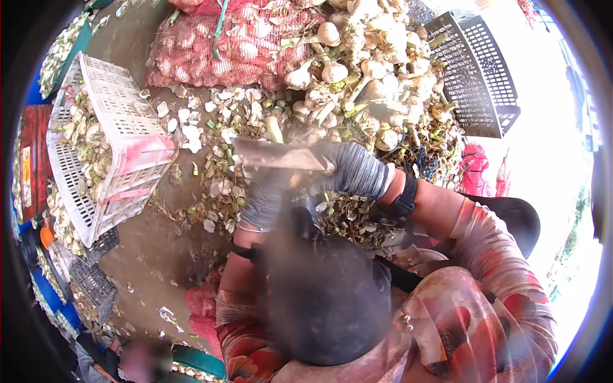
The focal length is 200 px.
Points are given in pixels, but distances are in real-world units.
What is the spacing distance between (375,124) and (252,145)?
32.5 cm

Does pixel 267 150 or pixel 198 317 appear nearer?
pixel 267 150

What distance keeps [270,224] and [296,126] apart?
11.96 inches

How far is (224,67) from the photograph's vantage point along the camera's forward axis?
0.331 meters

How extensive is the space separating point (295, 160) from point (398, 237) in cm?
58.0

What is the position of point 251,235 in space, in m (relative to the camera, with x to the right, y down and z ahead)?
(-0.092, 0.067, 0.308)

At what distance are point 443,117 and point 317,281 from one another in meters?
0.621

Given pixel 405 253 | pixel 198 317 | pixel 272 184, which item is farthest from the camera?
pixel 198 317

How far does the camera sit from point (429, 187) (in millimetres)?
263

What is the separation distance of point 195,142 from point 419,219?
569 millimetres

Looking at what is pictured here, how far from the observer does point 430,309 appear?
0.496 ft

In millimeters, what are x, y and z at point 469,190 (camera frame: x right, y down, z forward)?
(672, -18, 612)

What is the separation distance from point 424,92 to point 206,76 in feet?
1.684

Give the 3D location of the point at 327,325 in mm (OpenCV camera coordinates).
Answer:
(16, 111, 140)

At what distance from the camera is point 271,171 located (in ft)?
1.068

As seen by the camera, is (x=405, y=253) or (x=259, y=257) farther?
(x=405, y=253)

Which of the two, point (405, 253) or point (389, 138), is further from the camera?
point (389, 138)

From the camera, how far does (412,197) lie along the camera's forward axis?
26.7cm

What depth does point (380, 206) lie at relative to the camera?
1.004 feet

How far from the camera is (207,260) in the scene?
0.600 metres

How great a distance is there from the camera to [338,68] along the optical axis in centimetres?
34.0

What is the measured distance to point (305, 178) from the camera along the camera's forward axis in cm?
35.3

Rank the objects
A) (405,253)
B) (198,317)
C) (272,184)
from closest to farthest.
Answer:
1. (272,184)
2. (405,253)
3. (198,317)
